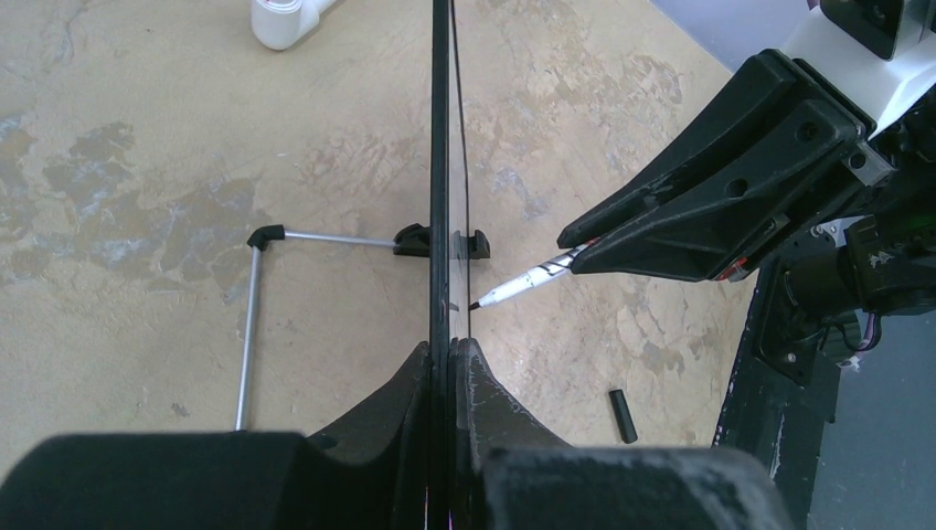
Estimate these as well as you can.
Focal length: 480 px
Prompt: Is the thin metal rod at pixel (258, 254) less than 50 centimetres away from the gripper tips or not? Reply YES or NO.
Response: YES

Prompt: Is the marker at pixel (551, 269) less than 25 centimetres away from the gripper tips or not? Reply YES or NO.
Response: YES

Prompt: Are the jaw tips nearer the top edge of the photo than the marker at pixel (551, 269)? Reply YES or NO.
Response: NO

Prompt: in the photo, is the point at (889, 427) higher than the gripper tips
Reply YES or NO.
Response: NO

